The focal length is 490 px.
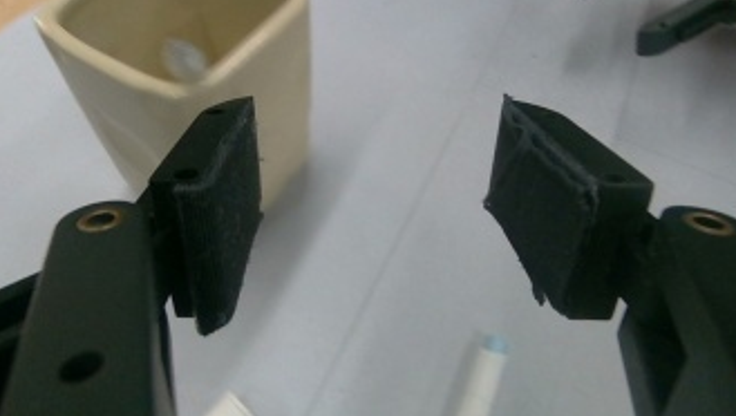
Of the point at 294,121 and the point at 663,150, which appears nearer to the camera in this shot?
the point at 294,121

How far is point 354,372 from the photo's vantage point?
21.7 cm

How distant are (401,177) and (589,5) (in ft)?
0.754

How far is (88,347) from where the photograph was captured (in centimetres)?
5.3

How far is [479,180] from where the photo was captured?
0.914 feet

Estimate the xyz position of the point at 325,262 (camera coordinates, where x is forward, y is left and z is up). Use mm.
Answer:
(243, 21, -27)

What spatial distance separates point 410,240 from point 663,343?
0.586ft

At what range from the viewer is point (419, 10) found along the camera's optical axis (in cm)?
35.4

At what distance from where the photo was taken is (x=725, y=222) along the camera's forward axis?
7.8 cm

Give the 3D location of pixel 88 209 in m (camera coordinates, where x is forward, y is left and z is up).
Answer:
(0.077, 0.046, 0.000)

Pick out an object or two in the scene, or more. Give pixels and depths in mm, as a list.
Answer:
- cup (274, 81): 187 mm

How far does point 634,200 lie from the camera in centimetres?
8.1

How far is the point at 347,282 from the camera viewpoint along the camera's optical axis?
0.238m

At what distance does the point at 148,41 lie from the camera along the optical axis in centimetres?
21.9

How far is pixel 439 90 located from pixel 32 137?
0.244m

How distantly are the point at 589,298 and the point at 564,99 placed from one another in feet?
0.851

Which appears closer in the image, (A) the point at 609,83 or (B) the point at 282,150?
(B) the point at 282,150

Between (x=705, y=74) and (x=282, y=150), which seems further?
(x=705, y=74)
